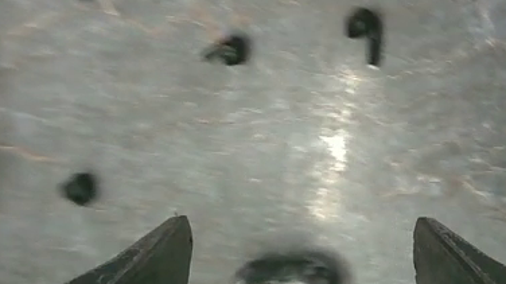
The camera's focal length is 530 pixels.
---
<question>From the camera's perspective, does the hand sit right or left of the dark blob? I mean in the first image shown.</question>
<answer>left</answer>
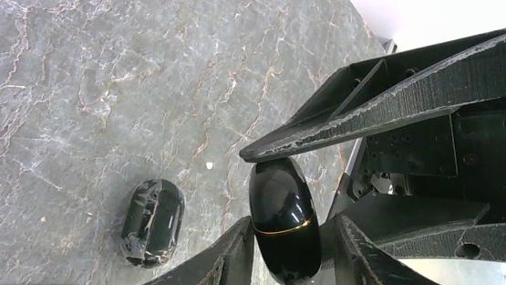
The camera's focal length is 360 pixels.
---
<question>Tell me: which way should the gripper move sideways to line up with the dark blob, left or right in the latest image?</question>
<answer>left</answer>
